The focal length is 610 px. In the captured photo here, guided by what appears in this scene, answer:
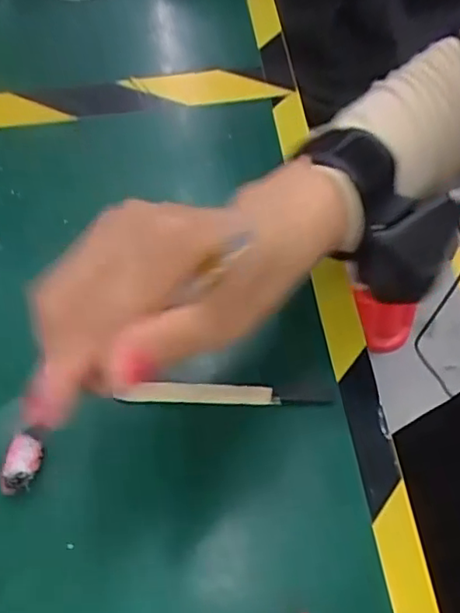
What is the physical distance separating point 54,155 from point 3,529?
1.040ft

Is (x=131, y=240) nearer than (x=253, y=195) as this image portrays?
Yes

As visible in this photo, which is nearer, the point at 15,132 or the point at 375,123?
the point at 375,123

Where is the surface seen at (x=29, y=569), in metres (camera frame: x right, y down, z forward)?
(-0.090, 0.119, 0.266)

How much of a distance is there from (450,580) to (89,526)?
0.28 m

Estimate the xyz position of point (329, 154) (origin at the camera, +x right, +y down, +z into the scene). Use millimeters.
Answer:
(46, -69, 290)

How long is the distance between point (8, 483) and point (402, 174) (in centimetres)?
24.1

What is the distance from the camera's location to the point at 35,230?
0.39m

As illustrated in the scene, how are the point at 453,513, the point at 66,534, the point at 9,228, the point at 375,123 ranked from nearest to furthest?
the point at 66,534 < the point at 375,123 < the point at 9,228 < the point at 453,513

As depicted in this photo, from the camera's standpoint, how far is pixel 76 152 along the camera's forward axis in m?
0.50

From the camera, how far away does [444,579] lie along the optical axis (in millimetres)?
426

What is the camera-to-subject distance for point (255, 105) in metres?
0.48

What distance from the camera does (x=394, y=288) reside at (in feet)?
0.95

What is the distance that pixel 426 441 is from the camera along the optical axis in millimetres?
472

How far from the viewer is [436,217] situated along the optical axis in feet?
0.99

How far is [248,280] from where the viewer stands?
23.4cm

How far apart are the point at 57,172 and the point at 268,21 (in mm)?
281

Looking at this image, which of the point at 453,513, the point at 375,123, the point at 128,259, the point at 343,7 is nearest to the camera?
the point at 128,259

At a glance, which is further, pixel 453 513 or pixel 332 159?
pixel 453 513

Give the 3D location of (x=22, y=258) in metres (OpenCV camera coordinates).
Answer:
(-0.125, -0.028, 0.374)

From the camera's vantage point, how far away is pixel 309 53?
722 mm

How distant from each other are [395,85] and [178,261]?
192mm

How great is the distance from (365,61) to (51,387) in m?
0.69
